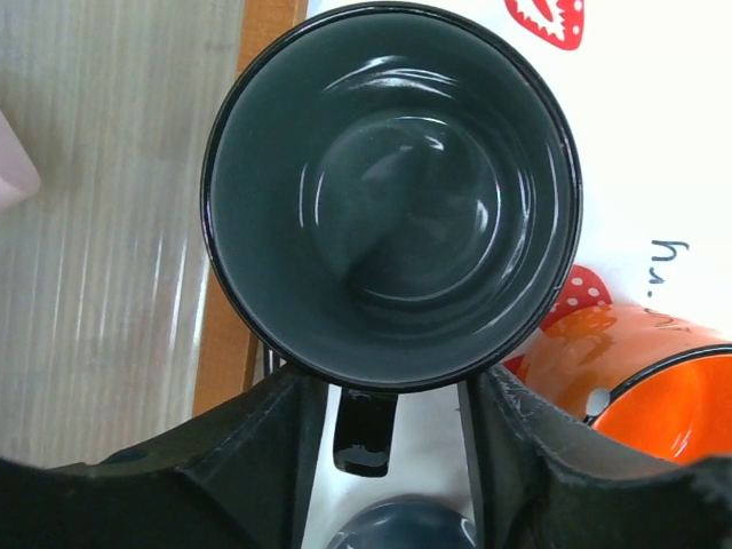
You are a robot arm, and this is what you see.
Q1. Find out if the orange cup at 729,400 is farther than 7.8 cm from the camera
A1. Yes.

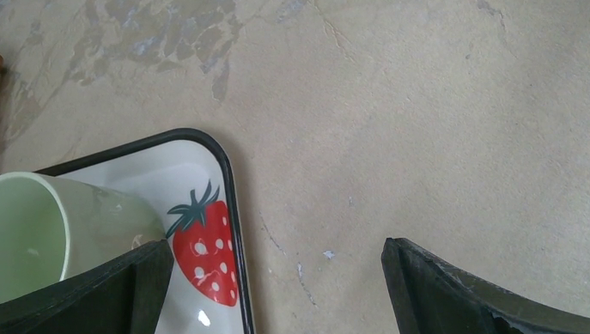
Q2. Find out if the pale green cup at 9,233 is farther than 10 cm from the camera
A2. Yes.

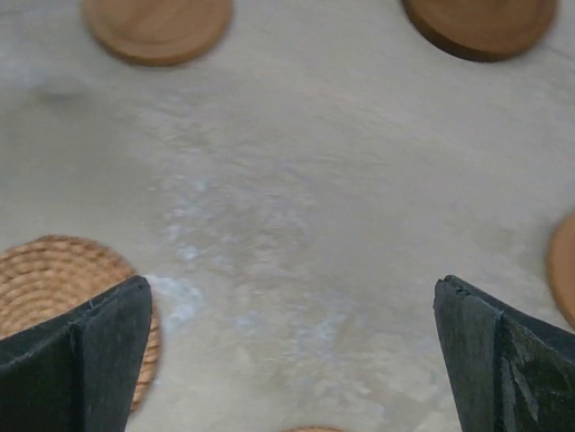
Q3. Find out if the spot at pixel 442,29 is farther than 20 cm from the camera
A3. Yes.

